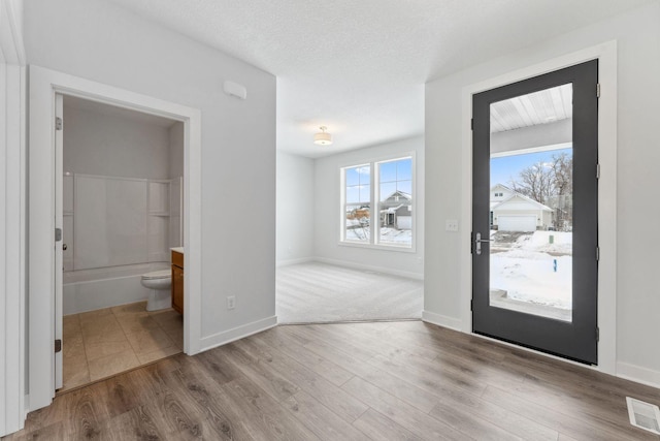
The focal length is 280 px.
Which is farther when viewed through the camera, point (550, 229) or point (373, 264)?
point (373, 264)

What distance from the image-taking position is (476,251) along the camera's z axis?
285 cm

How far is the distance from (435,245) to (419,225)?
7.80 feet

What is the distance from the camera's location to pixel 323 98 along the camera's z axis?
372 cm

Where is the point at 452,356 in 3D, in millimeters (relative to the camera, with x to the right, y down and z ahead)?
(1046, 1165, 2418)

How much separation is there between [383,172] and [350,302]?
3220 mm

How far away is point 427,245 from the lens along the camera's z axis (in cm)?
324

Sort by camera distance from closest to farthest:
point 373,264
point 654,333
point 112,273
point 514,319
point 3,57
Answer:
point 3,57
point 654,333
point 514,319
point 112,273
point 373,264

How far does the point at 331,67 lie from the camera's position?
294cm

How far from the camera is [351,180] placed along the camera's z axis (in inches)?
266

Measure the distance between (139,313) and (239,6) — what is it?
353cm

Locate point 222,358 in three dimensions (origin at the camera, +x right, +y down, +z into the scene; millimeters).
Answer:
(-910, 1167, 2387)

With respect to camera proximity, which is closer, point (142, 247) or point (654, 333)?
point (654, 333)

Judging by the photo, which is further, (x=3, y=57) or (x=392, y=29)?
(x=392, y=29)

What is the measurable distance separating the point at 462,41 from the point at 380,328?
9.39ft

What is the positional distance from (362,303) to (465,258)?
1.55 m

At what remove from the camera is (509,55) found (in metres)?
2.64

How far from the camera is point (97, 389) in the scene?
194 cm

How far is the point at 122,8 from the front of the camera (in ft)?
6.83

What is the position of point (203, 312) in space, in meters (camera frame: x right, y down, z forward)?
(-1.13, 0.82, 2.54)

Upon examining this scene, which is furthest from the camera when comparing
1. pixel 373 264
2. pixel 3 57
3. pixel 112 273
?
pixel 373 264

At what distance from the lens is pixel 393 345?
2.64 metres

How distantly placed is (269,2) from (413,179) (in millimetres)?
4095
